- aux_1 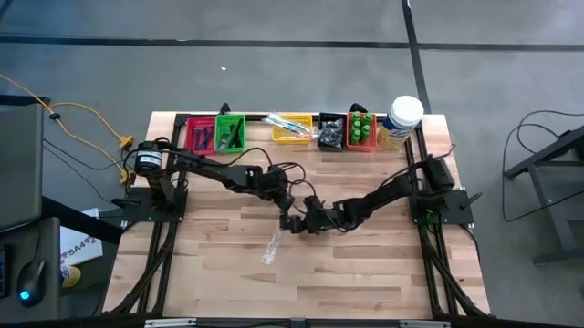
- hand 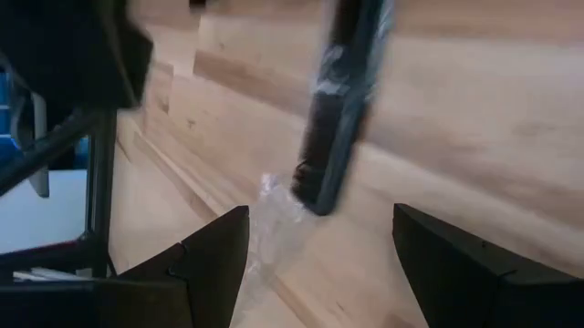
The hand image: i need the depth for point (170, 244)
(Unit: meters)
0.289 metres
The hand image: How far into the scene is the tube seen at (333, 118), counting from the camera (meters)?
0.135 metres
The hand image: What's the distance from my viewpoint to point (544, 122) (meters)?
0.083 metres
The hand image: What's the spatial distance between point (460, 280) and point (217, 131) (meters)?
0.183 metres
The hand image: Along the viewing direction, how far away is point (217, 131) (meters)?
0.216 metres
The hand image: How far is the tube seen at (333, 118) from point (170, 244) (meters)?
0.231 metres
